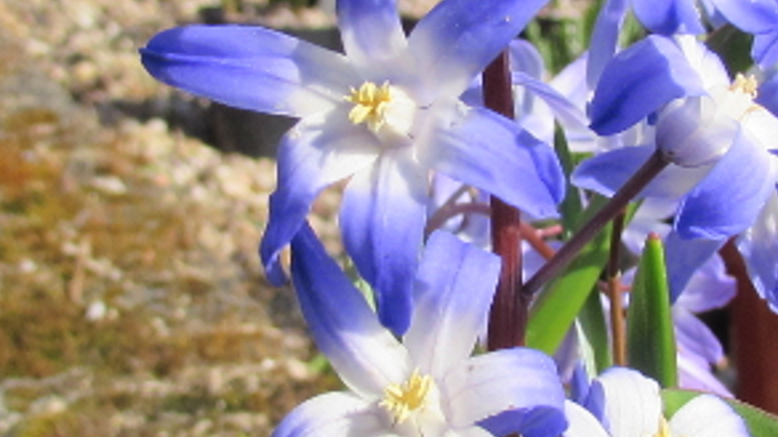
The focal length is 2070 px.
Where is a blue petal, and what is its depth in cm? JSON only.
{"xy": [246, 67], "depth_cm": 16.8}
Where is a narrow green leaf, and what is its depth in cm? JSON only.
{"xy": [651, 318], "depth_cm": 19.1}
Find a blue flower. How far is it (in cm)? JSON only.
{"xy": [382, 102], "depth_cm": 16.7}
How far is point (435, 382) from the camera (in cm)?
17.1
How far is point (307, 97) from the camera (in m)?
0.170
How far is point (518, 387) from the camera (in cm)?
16.6
